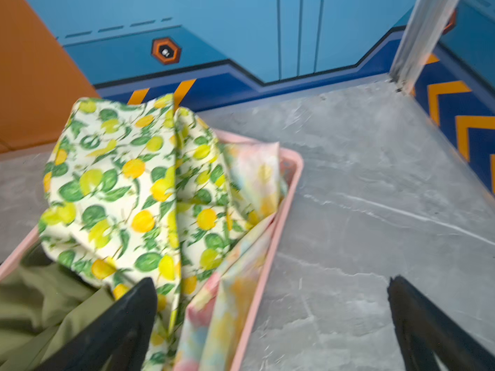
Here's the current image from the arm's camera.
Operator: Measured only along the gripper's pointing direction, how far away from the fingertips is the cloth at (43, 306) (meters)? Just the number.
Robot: 0.071
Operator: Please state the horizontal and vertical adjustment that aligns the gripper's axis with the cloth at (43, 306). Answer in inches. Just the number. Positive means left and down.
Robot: 8.0, 4.7
